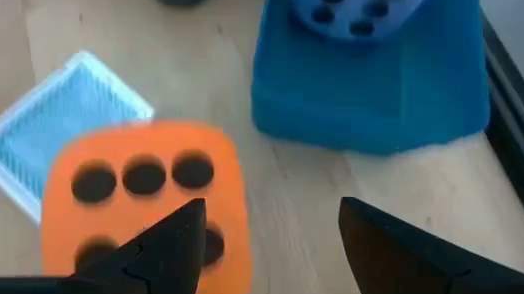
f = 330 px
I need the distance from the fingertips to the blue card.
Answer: 14.5cm, roughly.
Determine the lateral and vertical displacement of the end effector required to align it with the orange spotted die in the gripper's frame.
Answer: Shift 4.7cm to the left and 0.8cm down.
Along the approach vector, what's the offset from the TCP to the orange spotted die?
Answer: Roughly 1.0cm.
